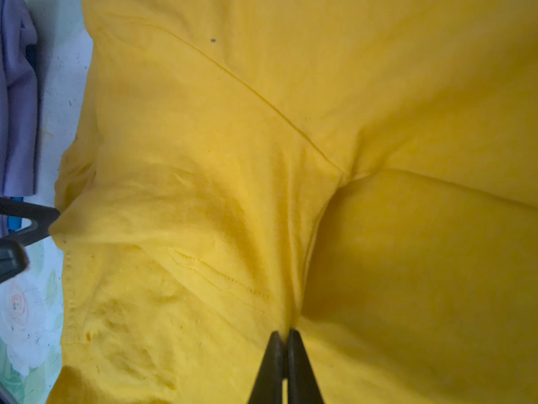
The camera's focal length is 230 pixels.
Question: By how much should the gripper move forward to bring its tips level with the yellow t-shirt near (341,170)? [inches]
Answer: Still 1.6 inches.

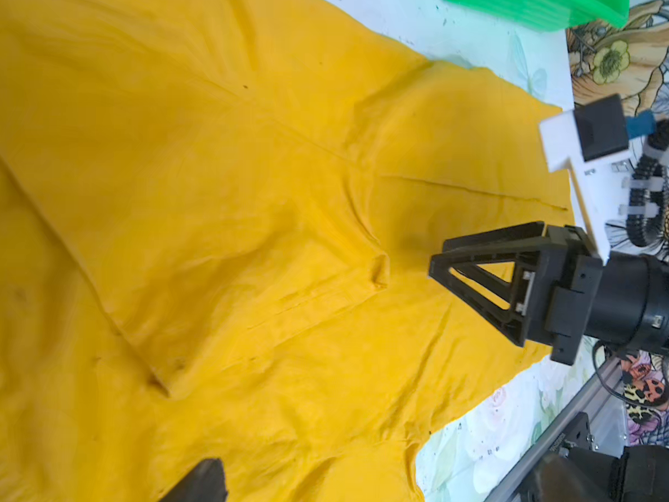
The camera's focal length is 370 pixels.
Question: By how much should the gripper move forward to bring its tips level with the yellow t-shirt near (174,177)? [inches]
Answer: Still 4.8 inches.

